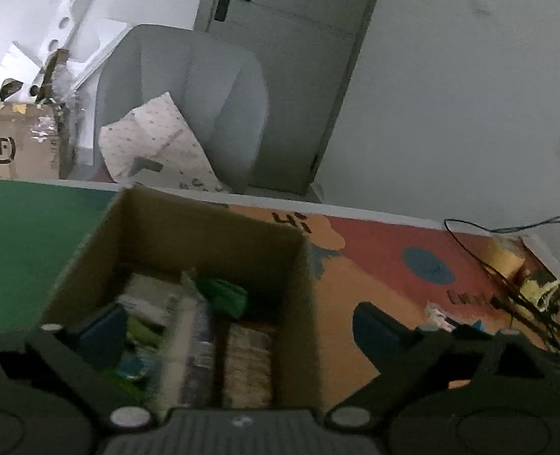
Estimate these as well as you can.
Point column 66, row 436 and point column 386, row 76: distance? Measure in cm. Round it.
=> 185 cm.
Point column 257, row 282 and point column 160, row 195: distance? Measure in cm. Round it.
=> 11 cm.
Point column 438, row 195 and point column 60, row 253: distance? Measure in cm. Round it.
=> 128 cm.
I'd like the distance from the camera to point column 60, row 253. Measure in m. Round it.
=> 0.33 m.
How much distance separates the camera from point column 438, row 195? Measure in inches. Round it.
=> 52 in.
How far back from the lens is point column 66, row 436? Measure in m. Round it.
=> 0.05 m.
